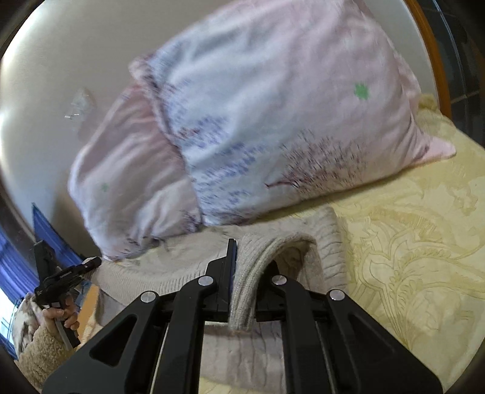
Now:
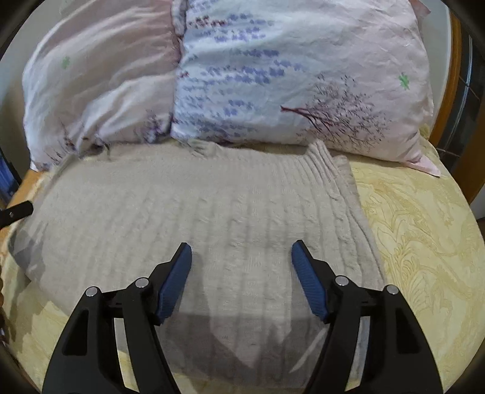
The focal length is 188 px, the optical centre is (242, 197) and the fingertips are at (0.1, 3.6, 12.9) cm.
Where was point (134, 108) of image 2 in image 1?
[171, 212]
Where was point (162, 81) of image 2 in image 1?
[182, 185]
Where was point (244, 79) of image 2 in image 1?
[231, 173]
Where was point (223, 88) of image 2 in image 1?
[221, 185]
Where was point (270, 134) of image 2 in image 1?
[271, 205]
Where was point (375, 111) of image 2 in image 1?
[344, 146]
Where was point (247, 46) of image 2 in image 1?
[220, 148]
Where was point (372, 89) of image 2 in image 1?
[331, 128]
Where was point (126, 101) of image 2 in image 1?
[163, 208]
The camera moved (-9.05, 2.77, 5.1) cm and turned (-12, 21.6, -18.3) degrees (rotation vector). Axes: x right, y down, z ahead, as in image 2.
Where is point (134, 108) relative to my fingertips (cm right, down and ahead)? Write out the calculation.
Match in image 1: (171, 212)
Lens distortion: too large to triangulate
Estimated depth ≈ 21.7 cm
Right of the camera ≈ -15.7 cm
Down from the camera ≈ -13.0 cm
From the fingertips = (right, down, depth) − fingertips = (-15.7, -13.0, 21.7) − (0.1, 3.6, 12.9) = (-15.8, -16.6, 8.8) cm
Between the fingers? no
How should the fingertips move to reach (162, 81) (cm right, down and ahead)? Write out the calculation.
Match in image 1: (182, 185)
Lens distortion: too large to triangulate
Estimated depth ≈ 21.7 cm
Right of the camera ≈ -11.7 cm
Down from the camera ≈ -16.9 cm
From the fingertips = (right, down, depth) − fingertips = (-11.7, -16.9, 21.7) − (0.1, 3.6, 12.9) = (-11.8, -20.5, 8.8) cm
Between the fingers? no
